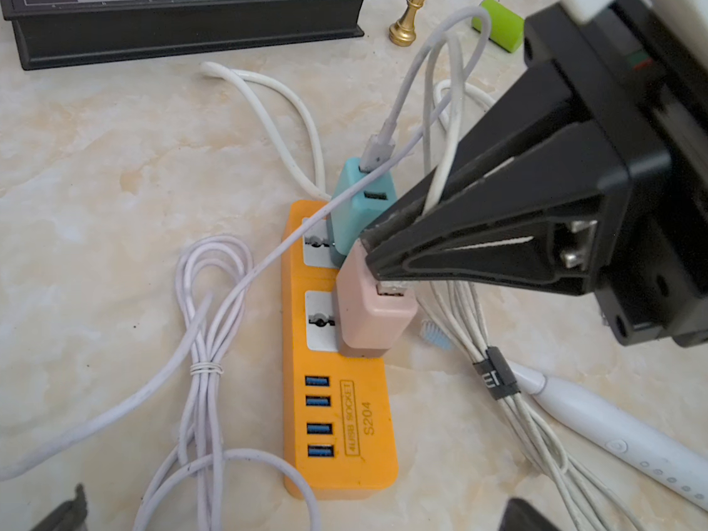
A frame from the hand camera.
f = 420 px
To close up the space between the gripper and the pink plastic adapter at <372, 311>, which way should the gripper move sideways?
Answer: Right
Moving forward 10cm, would the gripper's fingertips go farther than the orange power strip at <340, 433>? Reply YES or NO.
Answer: YES
Would translating the gripper in the image's +x direction increase its horizontal distance from the orange power strip at <340, 433>? Reply YES or NO.
Answer: NO
To drag the orange power strip at <340, 433> across to the pink plastic adapter at <372, 311>, does it go up or down in the image?
Answer: Up
